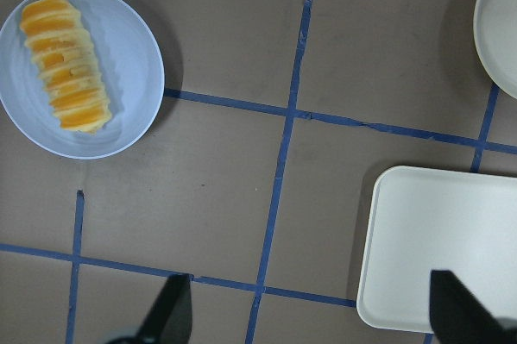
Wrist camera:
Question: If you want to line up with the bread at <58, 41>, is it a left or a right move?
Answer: Left.

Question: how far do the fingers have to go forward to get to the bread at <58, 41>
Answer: Approx. 29.5 centimeters.

